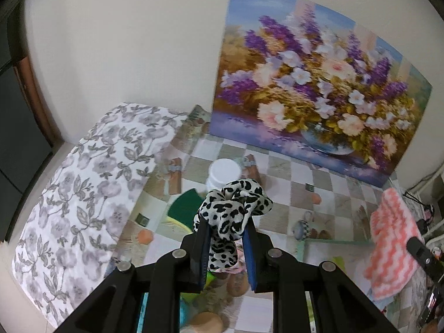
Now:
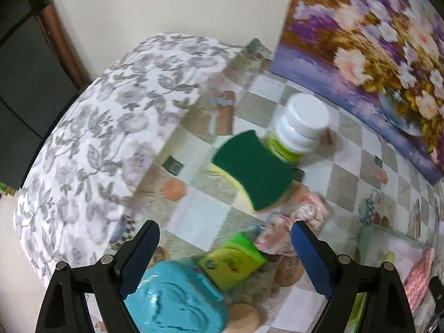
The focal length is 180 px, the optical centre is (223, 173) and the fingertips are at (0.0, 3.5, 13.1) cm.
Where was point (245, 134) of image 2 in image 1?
[189, 192]
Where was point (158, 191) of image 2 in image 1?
[135, 238]
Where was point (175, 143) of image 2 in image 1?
[141, 203]
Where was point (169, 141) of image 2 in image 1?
[138, 202]
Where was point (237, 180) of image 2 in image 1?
[186, 225]
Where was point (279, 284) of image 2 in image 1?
[231, 295]
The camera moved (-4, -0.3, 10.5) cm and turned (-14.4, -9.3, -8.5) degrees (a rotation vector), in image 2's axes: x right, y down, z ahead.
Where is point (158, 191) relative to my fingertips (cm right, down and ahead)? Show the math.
Match in image 1: (135, 238)
Lens distortion: too large to triangulate
Estimated depth ~ 22.9 cm
Right of the camera ~ -8.7 cm
Down from the camera ~ 2.4 cm
From the fingertips = (right, down, depth) - fingertips = (-8.7, 2.4, 22.9) - (0.0, 3.5, 13.1) = (-8.7, -1.1, 9.8) cm
Is that point where the fingertips would close? no
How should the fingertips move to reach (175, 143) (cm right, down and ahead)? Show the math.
Match in image 1: (141, 203)
Lens distortion: small
Corrected for the turn = (141, 203) rotated by (14.4, 9.3, 8.5) degrees = (174, 147)
Disparity in y = 147 - 143 = 4 px, too small to triangulate
Estimated depth ~ 24.4 cm
Right of the camera ~ -6.9 cm
Down from the camera ~ -4.3 cm
From the fingertips = (right, down, depth) - fingertips = (-6.9, -4.3, 24.4) - (0.0, 3.5, 13.1) = (-6.9, -7.8, 11.3) cm
Is that point where the fingertips would close? no
